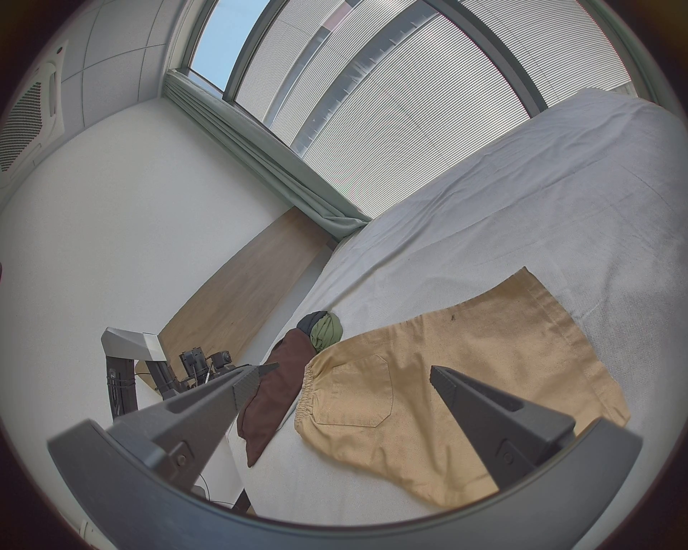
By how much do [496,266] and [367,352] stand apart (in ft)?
0.902

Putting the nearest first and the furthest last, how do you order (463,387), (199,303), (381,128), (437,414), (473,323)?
(463,387) < (437,414) < (473,323) < (199,303) < (381,128)

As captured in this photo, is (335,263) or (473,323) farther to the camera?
(335,263)

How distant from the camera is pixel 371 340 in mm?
328

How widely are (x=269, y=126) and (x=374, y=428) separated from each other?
1.693 m

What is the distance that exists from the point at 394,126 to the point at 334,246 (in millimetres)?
950

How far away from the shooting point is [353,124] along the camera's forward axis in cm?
93.1

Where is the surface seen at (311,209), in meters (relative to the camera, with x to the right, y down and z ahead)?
(-0.226, -0.479, 1.288)

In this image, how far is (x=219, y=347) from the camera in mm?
774

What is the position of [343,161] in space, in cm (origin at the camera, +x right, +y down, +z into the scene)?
(0.1, -75.0, 110.3)

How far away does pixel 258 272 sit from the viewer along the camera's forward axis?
41.08 inches

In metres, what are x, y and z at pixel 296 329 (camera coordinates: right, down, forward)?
(-0.166, 0.192, 0.635)

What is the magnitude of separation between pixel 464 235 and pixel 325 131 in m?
1.112

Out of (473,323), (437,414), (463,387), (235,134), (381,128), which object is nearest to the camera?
(463,387)

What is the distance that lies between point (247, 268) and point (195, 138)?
1.310m

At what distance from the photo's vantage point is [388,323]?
0.392m

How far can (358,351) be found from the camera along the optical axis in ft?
1.100

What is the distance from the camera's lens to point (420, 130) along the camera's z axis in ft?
2.729

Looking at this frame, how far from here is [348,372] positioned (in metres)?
0.332

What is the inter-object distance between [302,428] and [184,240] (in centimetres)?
114.4

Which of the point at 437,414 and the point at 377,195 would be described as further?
the point at 377,195

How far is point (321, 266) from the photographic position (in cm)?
134.8

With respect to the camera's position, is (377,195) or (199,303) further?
(377,195)
